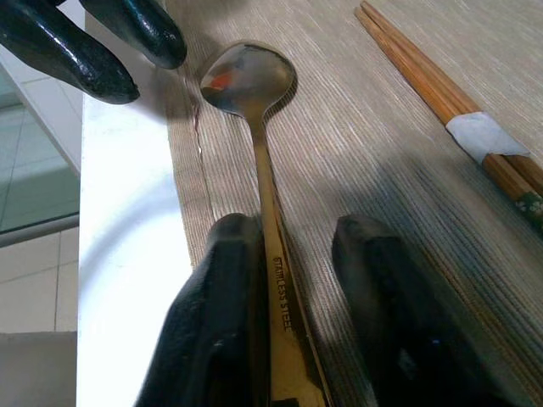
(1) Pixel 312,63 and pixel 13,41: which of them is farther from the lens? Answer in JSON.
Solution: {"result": "pixel 312,63"}
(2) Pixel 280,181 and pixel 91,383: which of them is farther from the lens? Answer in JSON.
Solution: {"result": "pixel 280,181"}
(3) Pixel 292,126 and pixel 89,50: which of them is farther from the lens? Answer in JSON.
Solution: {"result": "pixel 292,126"}
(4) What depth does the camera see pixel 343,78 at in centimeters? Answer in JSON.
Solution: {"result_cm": 14.9}
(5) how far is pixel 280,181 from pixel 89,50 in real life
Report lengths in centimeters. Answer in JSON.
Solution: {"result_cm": 7.2}
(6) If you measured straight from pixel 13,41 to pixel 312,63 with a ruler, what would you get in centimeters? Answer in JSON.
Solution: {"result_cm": 11.3}
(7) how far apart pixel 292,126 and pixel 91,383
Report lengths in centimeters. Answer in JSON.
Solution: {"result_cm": 10.2}
